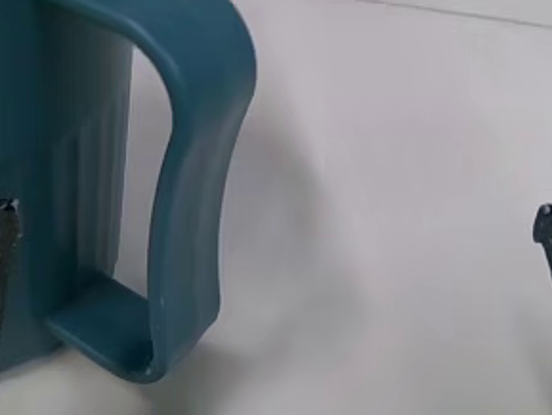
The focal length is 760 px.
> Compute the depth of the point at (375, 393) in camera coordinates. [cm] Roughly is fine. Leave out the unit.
16
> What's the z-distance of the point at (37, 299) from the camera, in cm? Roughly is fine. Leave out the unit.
13
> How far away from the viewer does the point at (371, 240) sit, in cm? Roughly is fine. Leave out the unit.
19
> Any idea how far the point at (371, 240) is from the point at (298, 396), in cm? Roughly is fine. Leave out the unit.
5
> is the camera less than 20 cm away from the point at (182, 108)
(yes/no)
yes
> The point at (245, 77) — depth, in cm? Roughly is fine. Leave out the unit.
11
